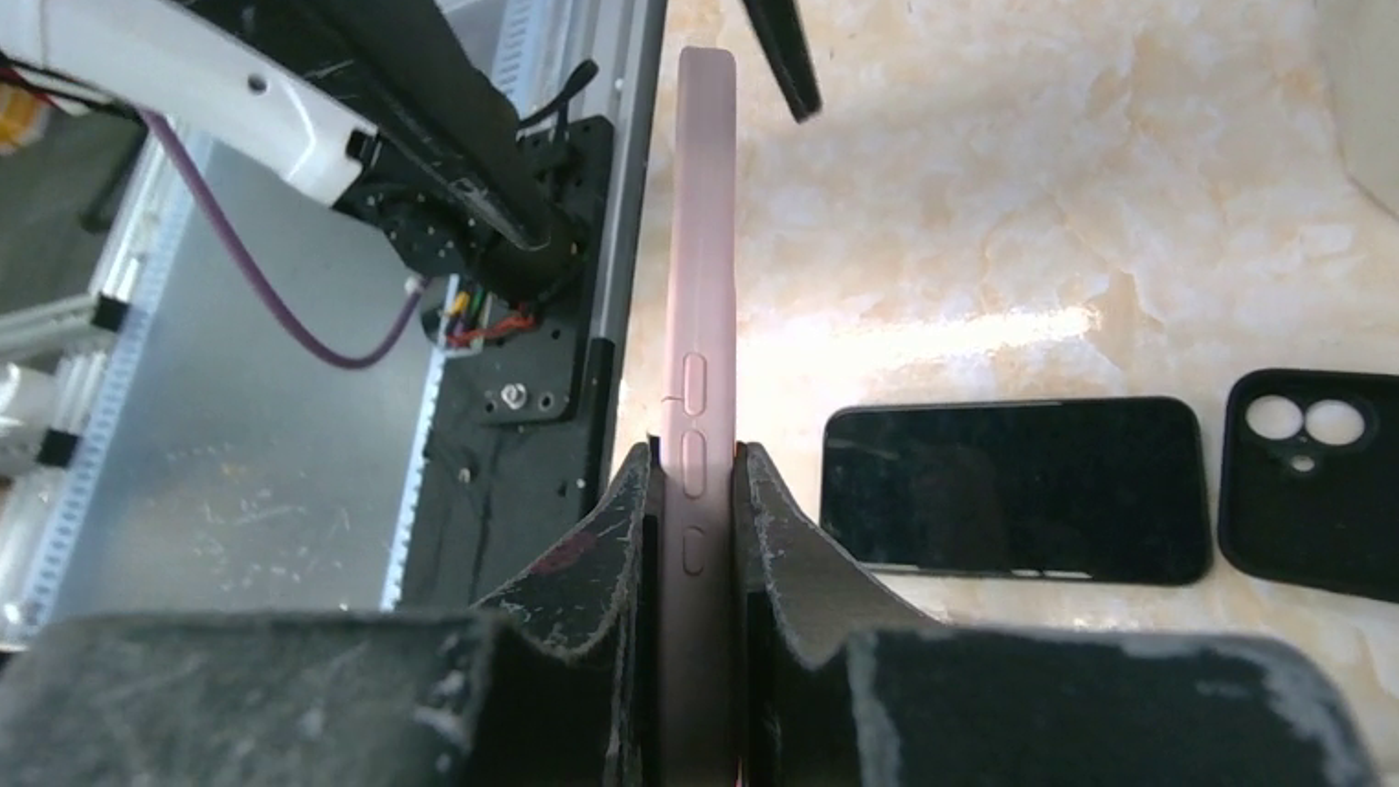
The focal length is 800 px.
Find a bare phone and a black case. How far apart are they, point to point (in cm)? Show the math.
Bare phone: pixel (1021, 488), depth ~ 31.4 cm
Black case: pixel (1377, 525), depth ~ 26.2 cm
Difference across the image ~ 10.1 cm
Depth difference = 31.4 - 26.2 = 5.2 cm
Total distance = sqrt(difference across the image**2 + depth difference**2) = sqrt(10.1**2 + 5.2**2) = 11.4 cm
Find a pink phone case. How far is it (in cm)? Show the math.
Position in the image: (702, 292)
Edges: (662, 417), (732, 417)
Size in pixels = 732 - 662 = 70 px
Physical size ~ 1.2 cm
Depth = focal length * physical size / size in pixels = 800 * 1.2 / 70 = 13.7 cm
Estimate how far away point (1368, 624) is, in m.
0.258
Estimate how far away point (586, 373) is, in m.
0.441
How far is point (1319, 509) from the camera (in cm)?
27.1
